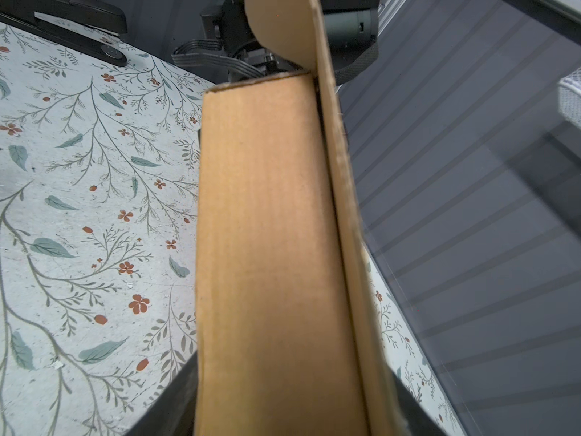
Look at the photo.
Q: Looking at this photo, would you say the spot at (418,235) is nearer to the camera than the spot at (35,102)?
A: No
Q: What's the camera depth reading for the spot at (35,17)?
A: 31.8 cm
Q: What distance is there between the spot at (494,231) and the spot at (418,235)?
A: 12.0 cm
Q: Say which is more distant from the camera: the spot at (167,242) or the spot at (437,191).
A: The spot at (437,191)
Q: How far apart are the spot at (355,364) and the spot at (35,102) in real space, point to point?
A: 40.3 cm
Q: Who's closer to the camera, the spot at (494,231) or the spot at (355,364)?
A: The spot at (355,364)
